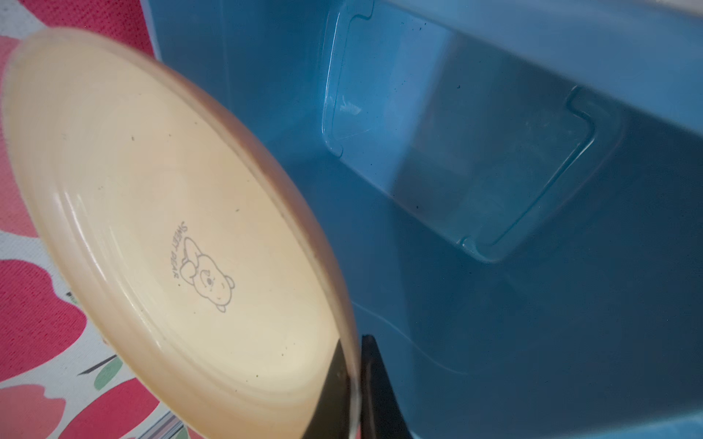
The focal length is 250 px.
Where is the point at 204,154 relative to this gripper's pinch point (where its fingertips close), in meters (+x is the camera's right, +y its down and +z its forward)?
(-0.060, -0.071, 0.004)

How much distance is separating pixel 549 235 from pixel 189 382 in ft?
1.007

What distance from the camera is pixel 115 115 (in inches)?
4.23

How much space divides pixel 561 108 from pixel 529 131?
26mm

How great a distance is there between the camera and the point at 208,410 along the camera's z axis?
15.2cm

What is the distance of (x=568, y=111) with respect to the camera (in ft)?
0.631

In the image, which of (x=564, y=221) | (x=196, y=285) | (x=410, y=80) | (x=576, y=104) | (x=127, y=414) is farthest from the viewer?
(x=127, y=414)

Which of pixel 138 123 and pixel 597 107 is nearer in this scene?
pixel 138 123

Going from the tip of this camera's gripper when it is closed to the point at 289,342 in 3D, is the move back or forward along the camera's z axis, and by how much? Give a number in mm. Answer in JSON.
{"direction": "forward", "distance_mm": 26}

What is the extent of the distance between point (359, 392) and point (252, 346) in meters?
0.088

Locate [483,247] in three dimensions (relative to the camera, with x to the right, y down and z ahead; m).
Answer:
(0.145, 0.041, 0.279)

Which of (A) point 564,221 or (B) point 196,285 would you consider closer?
(B) point 196,285

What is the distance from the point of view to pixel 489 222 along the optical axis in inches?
10.45

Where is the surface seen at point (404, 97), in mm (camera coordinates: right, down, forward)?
(54, -116, 271)

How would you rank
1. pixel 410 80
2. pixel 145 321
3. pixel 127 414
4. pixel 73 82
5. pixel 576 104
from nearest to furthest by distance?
pixel 73 82 < pixel 145 321 < pixel 576 104 < pixel 410 80 < pixel 127 414

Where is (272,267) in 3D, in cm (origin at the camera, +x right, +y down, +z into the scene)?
(-3.6, 2.4, 10.8)

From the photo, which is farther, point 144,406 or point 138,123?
point 144,406

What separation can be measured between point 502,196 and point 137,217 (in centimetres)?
29.1

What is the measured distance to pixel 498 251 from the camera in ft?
0.885

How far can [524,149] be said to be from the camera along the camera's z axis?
221 millimetres

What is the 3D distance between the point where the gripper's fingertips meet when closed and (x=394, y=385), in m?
0.112

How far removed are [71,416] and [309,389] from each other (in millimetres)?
577

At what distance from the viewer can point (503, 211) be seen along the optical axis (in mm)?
252

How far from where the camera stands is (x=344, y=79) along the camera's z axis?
307 millimetres

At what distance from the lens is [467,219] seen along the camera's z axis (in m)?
0.278

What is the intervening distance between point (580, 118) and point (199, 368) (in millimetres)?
322

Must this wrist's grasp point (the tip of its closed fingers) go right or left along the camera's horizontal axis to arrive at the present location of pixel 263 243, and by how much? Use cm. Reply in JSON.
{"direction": "left", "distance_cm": 3.8}
